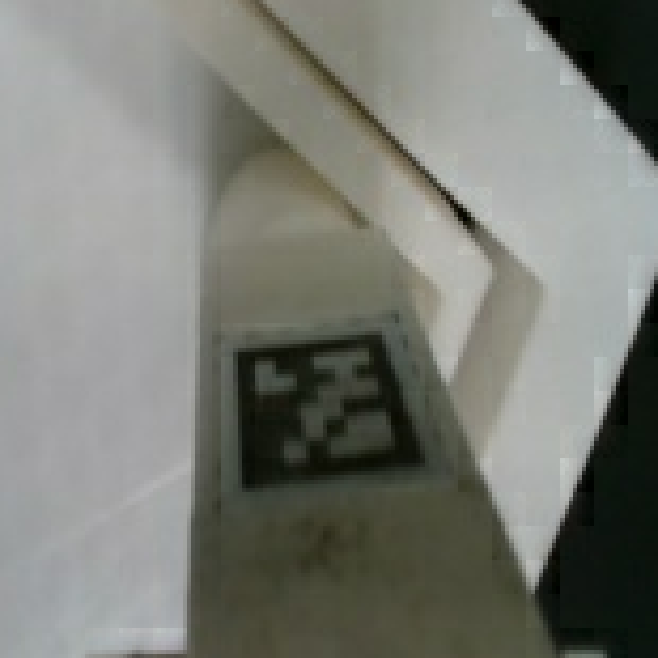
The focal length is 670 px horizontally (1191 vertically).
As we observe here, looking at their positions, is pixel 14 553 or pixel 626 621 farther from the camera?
pixel 626 621

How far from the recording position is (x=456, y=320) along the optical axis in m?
0.124

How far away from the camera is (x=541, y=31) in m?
0.110

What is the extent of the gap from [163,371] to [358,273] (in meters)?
0.054

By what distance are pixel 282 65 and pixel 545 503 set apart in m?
0.070

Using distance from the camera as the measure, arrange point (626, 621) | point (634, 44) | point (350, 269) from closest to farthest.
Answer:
point (350, 269), point (634, 44), point (626, 621)

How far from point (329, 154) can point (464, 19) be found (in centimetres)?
2.4

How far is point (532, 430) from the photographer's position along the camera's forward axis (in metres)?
0.128

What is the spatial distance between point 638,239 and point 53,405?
115 millimetres

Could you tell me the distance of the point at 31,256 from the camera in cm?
12.9

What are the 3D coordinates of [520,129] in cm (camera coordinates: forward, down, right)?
(11.3, -1.9, 3.2)

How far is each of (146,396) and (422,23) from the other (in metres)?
0.072

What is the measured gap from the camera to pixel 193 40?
0.102 metres

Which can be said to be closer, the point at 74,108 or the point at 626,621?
the point at 74,108

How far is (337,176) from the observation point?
11.3 centimetres

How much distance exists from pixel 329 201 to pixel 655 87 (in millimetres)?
78

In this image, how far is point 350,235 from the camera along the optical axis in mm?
114

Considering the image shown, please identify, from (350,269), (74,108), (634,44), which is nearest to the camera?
(350,269)

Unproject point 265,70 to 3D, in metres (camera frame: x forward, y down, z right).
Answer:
(0.105, -0.023, -0.010)

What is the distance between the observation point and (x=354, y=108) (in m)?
0.111

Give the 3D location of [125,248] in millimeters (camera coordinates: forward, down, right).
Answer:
(132, -9, -41)

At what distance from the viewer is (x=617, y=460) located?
0.171m

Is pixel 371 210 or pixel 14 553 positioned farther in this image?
pixel 14 553
